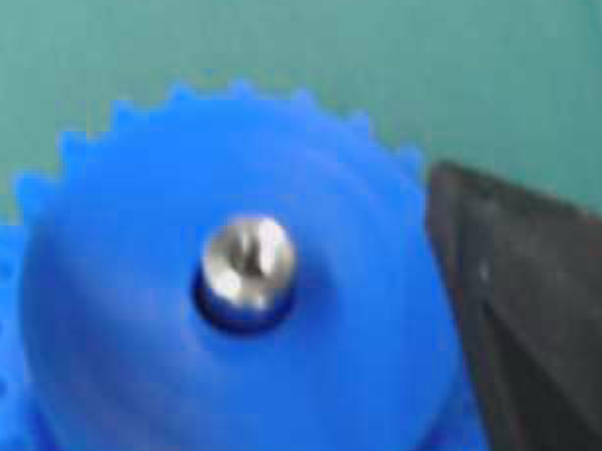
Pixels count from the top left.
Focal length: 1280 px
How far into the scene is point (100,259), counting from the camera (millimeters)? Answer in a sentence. In camera coordinates, point (100,259) has a depth of 167 millimeters.
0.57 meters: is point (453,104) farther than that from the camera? No
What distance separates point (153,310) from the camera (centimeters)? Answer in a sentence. In this image, the depth of point (153,310) is roughly 16.5 centimeters.
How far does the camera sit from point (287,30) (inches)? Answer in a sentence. From the lens, point (287,30) is about 9.3 inches away.
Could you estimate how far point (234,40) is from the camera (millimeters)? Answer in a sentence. Along the camera's viewing axis, point (234,40) is 234 millimeters out.
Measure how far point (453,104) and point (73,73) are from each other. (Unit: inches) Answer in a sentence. The 3D distance between point (453,104) and point (73,73) comes to 2.7 inches.
